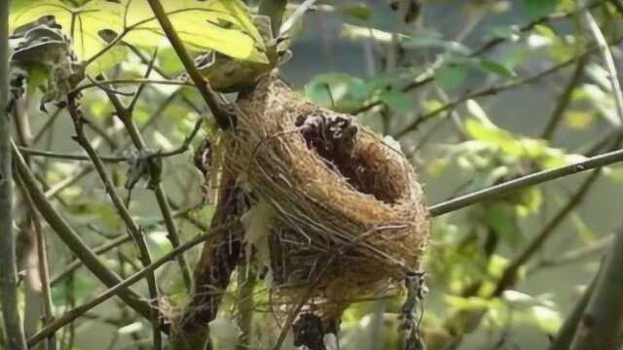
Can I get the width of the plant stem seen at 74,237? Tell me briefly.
Roughly 6 millimetres.

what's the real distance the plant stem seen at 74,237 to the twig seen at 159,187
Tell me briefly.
It's about 53 millimetres.

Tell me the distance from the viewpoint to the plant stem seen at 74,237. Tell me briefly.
Roughly 756 millimetres.

